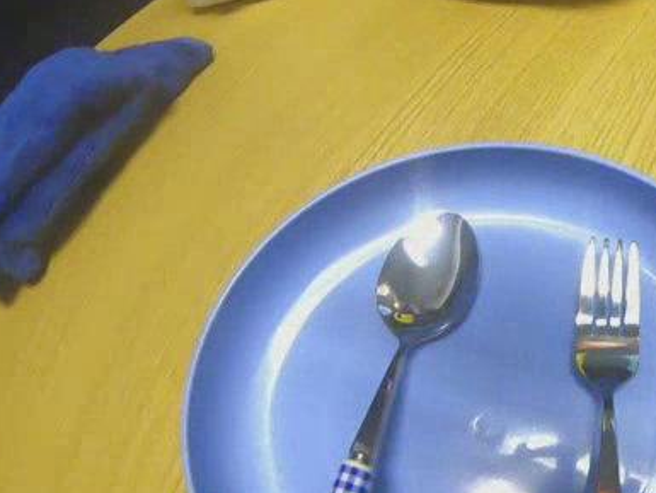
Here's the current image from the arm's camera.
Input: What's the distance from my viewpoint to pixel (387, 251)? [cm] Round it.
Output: Close to 22 cm.
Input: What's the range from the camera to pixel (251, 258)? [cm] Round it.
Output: Roughly 21 cm from the viewpoint.
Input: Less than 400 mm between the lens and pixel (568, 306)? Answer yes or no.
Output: yes
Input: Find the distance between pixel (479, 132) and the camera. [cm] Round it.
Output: It's 25 cm away.
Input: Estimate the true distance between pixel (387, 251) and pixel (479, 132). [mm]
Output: ~86 mm
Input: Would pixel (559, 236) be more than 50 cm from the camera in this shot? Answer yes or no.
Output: no
